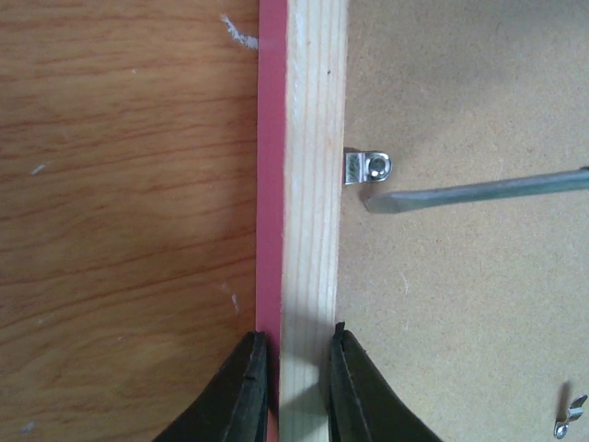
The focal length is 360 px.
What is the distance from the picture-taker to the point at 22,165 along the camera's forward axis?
0.243ft

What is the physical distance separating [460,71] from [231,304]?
0.301 ft

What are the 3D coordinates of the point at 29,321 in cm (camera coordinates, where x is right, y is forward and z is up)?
(-5.8, 7.9, -2.2)

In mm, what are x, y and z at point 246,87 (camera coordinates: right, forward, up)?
(-11, 89, 33)

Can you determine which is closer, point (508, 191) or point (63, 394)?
point (63, 394)

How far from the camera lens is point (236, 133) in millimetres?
90

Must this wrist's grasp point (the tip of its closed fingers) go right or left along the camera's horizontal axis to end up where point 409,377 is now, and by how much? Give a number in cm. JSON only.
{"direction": "right", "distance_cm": 3.5}

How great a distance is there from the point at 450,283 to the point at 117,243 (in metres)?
0.10

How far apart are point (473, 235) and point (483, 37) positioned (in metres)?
0.06

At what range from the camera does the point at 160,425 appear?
0.09 meters

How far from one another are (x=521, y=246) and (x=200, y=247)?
10.7cm

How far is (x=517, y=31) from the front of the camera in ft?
0.35

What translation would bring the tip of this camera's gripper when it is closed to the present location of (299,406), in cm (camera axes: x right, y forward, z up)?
(0.1, -1.0, -0.9)

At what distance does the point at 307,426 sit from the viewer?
0.09m

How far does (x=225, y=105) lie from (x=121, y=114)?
0.02 m

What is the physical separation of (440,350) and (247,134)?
0.09 meters

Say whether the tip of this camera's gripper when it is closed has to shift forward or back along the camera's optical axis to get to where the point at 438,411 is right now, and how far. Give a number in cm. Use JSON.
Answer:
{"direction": "forward", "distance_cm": 2.3}

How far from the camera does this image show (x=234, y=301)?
9.6cm

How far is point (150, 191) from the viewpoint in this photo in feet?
0.28

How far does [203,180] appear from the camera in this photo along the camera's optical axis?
0.09 m

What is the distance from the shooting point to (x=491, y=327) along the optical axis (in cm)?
12.2

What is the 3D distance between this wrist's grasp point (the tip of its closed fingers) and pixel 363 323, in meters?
0.02

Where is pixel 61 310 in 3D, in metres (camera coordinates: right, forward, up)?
(-0.052, 0.081, -0.020)

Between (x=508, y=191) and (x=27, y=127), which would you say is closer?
(x=27, y=127)
